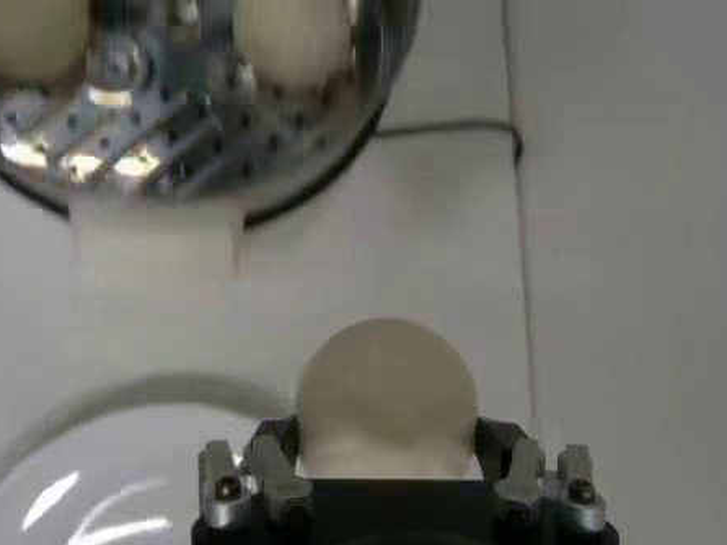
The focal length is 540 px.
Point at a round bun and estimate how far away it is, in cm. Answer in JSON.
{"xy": [388, 397], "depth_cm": 21.2}
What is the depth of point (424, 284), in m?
0.512
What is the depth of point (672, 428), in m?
0.543
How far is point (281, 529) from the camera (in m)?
0.142
